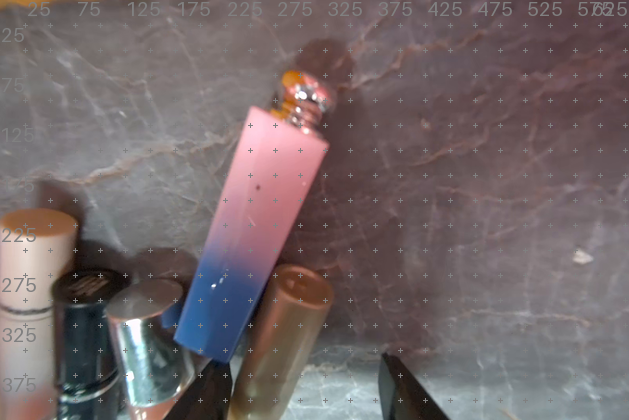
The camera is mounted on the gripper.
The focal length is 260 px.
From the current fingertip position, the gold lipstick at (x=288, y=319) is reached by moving 0 in to the left, 1 in up and 0 in back.
